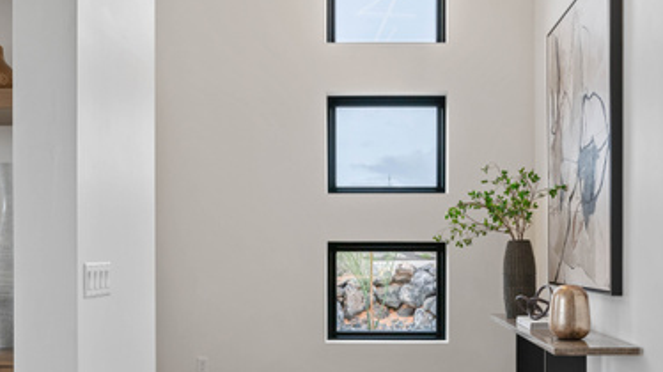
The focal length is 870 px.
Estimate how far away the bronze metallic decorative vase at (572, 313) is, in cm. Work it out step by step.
Endpoints: (569, 285), (569, 341)
Physical size ≈ 21.7 cm
Size in pixels = 341 - 285 = 56 px
Depth = focal length · physical size / size in pixels = 870 · 21.7 / 56 = 337.1 cm
